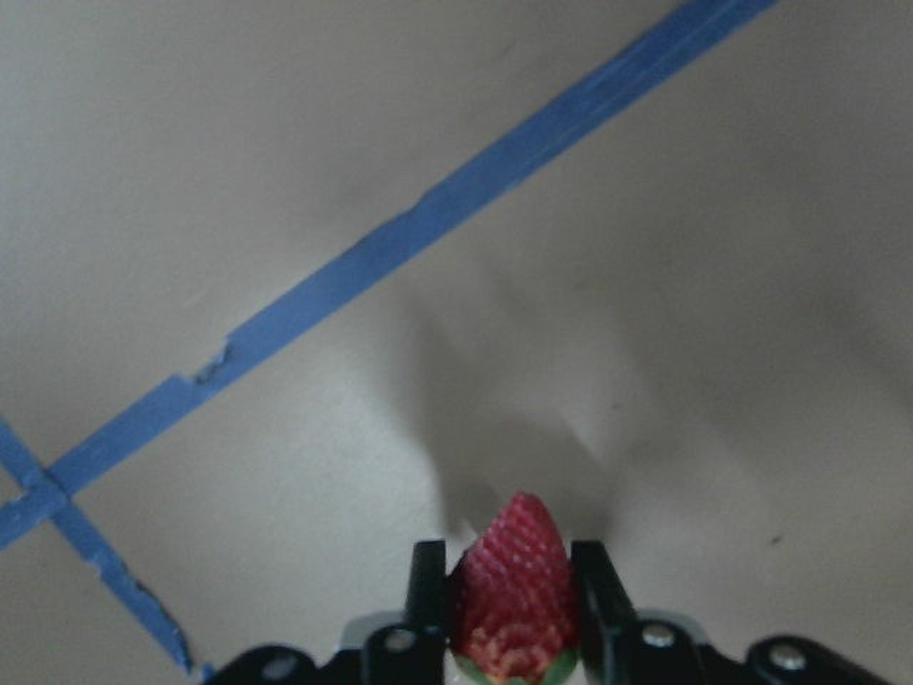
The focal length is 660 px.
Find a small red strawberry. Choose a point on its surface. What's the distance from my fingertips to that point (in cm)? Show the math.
Where the fingertips would meet: at (509, 583), depth: about 16.0 cm
Small red strawberry: at (511, 581), depth: about 13.0 cm
Ahead = object depth - fingertip depth = 13.0 - 16.0 = -3.0 cm
Right of the fingertips: about -0.2 cm
Down from the fingertips: about -1.1 cm
Total distance = sqrt(ahead^2 + right^2 + down^2) = sqrt((-3.0)^2 + (-0.2)^2 + (-1.1)^2) = 3.2 cm
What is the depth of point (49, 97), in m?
0.15
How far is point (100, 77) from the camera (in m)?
0.14
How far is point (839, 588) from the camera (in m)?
0.16
